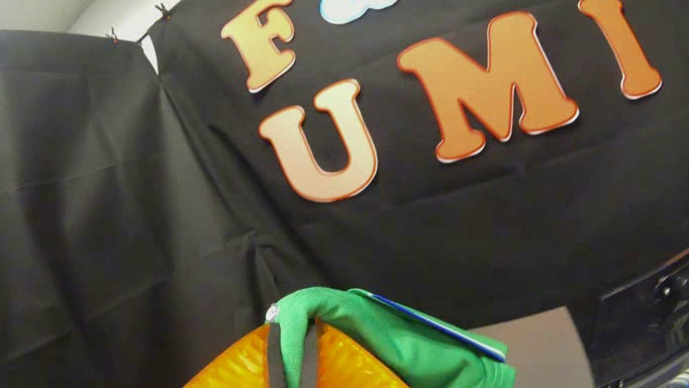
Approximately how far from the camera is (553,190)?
27.79 inches

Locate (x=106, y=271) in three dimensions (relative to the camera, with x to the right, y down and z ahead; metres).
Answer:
(-0.606, 0.237, 0.675)

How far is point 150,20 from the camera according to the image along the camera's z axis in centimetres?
117.2

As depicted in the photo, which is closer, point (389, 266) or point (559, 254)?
point (559, 254)

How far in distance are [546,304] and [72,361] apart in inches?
49.66

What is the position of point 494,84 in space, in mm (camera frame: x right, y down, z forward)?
(373, -297, 705)

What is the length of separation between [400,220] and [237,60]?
801 mm

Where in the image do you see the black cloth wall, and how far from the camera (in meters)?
[40, 198], 0.581 meters

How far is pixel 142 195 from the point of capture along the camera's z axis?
0.856 metres

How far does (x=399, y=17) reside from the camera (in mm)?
765

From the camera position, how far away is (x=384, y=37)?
2.614 feet

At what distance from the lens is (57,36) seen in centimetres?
70.9

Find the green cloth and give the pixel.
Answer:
[419,350]

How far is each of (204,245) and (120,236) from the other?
27.3cm

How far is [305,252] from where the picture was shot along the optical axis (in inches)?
43.70

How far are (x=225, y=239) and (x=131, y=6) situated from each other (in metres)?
1.568

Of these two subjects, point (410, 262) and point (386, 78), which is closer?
point (386, 78)

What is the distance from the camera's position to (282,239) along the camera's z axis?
3.577 ft

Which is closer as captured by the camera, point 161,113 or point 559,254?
point 559,254
